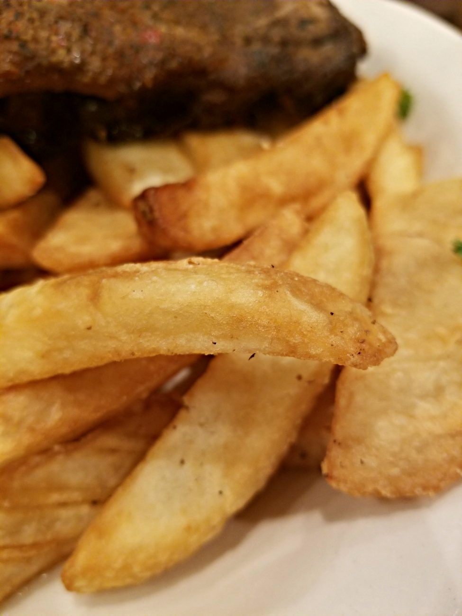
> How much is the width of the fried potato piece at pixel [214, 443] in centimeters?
Somewhere near 2.0 cm.
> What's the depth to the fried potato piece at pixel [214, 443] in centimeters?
Its depth is about 15.9 cm.
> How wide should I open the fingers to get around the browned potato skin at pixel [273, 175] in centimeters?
I'd say 1.7 cm.
